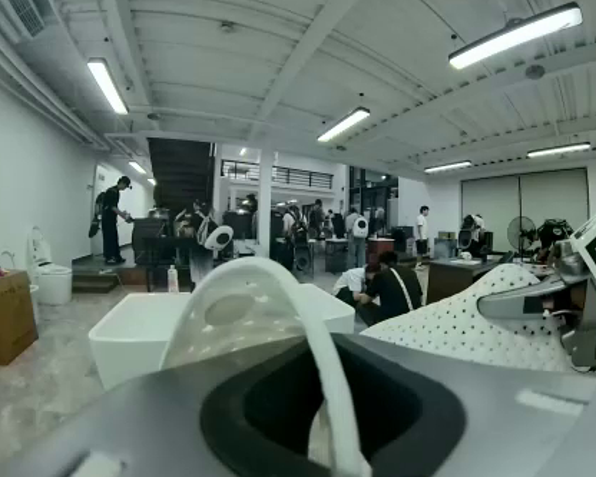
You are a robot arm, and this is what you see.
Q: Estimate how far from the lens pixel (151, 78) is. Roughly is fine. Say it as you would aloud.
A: two hundred five centimetres
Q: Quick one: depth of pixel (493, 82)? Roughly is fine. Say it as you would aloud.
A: one hundred forty-five centimetres
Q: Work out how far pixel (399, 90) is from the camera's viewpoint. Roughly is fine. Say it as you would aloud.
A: two hundred twenty-two centimetres
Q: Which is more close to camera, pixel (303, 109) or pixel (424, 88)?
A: pixel (424, 88)
